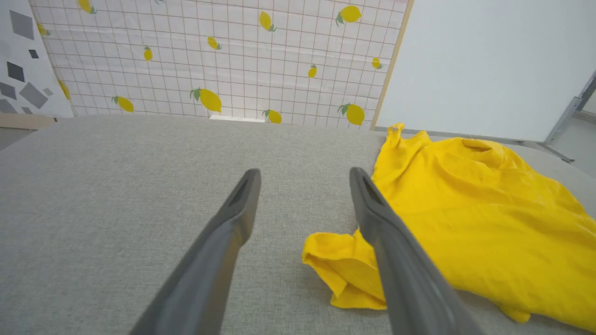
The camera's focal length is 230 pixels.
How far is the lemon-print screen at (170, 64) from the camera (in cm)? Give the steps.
Real size ≈ 124.9 cm
Endpoints: (51, 64), (391, 64)
Apparent size = 391 - 51 = 340 px
Depth = focal length * real size / apparent size = 230 * 124.9 / 340 = 84.5 cm
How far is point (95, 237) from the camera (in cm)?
19.1
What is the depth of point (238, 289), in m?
0.17
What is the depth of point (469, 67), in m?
1.01
